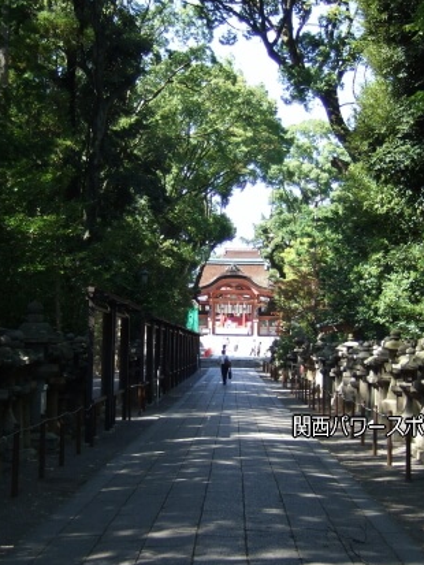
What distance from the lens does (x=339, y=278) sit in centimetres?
2458

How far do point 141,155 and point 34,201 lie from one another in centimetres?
1404

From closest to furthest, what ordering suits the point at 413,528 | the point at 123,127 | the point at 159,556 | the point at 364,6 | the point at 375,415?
the point at 159,556, the point at 413,528, the point at 375,415, the point at 364,6, the point at 123,127

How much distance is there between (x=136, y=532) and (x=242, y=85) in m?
32.5

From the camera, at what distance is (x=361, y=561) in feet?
25.1

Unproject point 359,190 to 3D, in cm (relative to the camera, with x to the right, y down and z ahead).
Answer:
(354, -221, 2330)

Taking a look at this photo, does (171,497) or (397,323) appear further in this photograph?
(397,323)

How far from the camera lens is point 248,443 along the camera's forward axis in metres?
16.5

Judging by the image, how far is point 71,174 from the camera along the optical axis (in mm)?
22422

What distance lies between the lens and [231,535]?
8.44 metres

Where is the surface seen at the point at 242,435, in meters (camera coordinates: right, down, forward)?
(0.56, 2.82, 18.06)

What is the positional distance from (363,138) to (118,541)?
15.5m

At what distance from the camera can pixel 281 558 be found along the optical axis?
755 cm

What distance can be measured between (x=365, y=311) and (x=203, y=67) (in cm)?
1638

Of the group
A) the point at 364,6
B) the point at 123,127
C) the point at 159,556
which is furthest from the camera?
the point at 123,127

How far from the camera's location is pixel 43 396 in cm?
1534

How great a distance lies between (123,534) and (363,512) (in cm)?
273

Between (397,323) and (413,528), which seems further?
(397,323)

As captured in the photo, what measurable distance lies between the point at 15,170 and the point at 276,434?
23.9 feet

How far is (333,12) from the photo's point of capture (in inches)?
1075

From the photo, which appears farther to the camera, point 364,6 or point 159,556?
point 364,6

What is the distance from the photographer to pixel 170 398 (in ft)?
103

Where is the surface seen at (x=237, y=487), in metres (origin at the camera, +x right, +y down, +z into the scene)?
(0.29, 2.35, 11.26)
